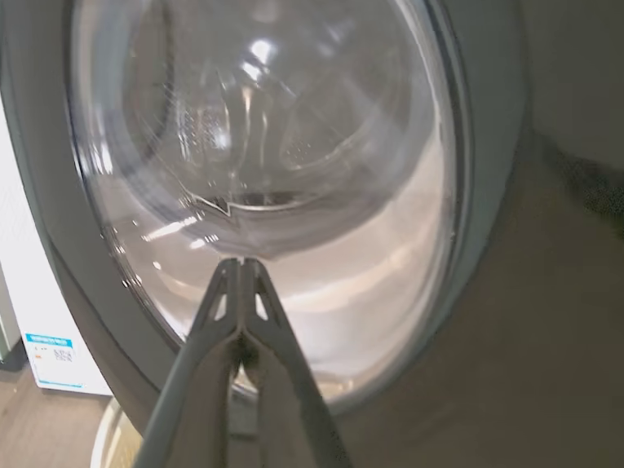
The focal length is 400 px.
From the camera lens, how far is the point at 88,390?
56.5 cm

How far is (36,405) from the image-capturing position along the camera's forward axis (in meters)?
0.567

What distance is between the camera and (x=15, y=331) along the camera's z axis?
507 mm

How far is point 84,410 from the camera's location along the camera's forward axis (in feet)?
1.879

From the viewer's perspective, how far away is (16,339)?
51.3 centimetres

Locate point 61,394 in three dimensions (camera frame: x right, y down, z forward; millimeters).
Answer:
(-394, 258, 588)

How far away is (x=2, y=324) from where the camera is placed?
489 mm

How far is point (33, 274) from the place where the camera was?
438 mm

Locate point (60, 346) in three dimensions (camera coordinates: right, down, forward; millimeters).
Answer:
(-343, 157, 508)

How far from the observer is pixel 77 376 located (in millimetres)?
545

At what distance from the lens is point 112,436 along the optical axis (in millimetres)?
401
